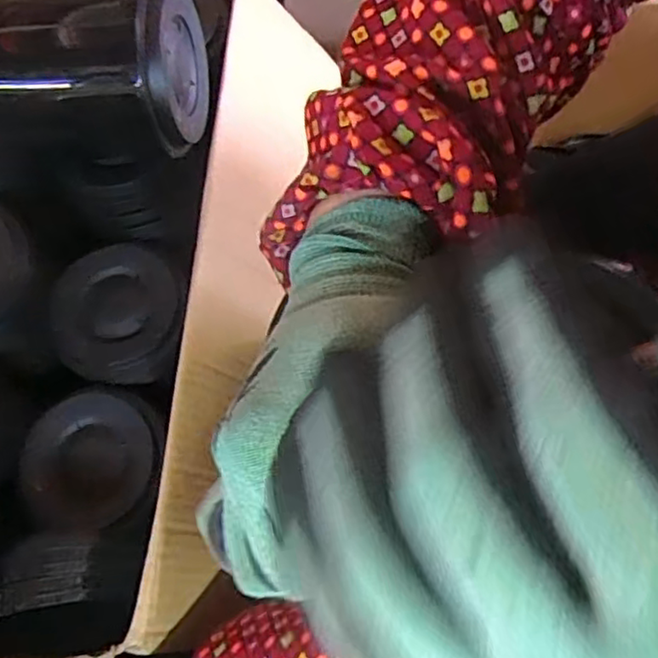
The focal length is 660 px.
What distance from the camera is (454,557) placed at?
0.116m

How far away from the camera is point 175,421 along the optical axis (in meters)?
0.464

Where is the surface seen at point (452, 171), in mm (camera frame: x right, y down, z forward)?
(44, -56, 236)

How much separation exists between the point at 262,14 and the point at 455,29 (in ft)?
1.386

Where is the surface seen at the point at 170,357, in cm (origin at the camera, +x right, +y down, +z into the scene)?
(-13.3, 2.4, 55.3)

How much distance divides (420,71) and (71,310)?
0.395 metres

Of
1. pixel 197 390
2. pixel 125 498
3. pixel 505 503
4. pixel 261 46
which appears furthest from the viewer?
pixel 261 46

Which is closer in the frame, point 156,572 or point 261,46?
point 156,572

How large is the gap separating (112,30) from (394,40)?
257 millimetres

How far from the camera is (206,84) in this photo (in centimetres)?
52.8

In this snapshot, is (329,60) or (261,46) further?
(329,60)

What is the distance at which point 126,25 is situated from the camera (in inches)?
17.37

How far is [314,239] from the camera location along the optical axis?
255 millimetres

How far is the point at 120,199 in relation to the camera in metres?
0.537

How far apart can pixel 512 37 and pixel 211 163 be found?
0.327m

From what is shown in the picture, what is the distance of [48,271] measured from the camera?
1.783 feet

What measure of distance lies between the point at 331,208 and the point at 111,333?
0.346m

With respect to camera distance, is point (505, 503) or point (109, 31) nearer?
point (505, 503)

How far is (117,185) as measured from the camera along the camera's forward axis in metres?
0.525

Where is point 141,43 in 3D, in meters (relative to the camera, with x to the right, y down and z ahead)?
(-0.128, -0.195, 0.441)

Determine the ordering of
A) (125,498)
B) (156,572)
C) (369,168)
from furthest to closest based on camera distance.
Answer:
1. (125,498)
2. (156,572)
3. (369,168)

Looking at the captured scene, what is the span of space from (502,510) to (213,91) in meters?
0.511

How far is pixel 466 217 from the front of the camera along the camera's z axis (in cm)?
24.1
